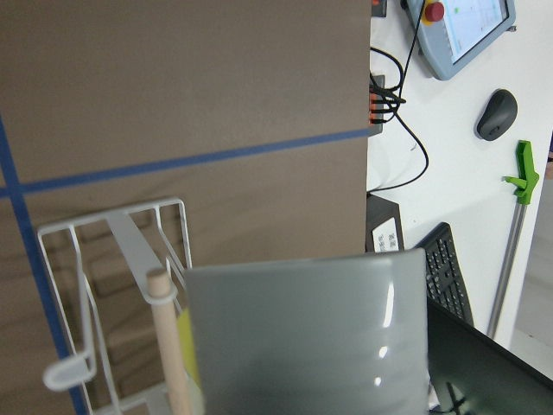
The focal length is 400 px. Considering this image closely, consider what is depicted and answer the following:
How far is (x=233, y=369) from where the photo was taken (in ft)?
0.440

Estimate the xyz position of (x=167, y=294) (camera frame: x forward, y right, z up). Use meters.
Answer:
(0.246, -0.068, -0.054)

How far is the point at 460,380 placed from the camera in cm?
62.7

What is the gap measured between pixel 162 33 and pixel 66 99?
0.103 meters

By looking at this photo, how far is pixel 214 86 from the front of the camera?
0.403 m

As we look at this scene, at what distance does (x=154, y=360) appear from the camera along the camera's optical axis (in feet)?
1.495

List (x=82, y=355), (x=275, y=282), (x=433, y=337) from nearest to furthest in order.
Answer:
1. (x=275, y=282)
2. (x=82, y=355)
3. (x=433, y=337)

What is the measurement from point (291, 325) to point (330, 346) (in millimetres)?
14

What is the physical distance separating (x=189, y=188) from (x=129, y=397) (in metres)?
0.250

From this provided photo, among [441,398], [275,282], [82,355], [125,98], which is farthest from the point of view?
[441,398]

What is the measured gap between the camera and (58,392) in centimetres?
40.9

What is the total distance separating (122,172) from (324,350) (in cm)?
31.1

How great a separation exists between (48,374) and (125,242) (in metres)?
0.110

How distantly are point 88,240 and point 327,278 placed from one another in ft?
1.056

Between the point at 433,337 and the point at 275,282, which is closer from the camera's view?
the point at 275,282

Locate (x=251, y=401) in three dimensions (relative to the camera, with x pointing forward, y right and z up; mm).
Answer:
(133, -9, -65)

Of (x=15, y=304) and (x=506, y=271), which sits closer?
(x=15, y=304)

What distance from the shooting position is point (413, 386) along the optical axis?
14.2cm

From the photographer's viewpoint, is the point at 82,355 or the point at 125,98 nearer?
the point at 82,355

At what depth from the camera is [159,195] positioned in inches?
15.97

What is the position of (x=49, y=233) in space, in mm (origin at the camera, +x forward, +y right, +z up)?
(361, -206, -24)

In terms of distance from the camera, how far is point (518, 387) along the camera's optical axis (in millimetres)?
493

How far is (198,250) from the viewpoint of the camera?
44.5cm
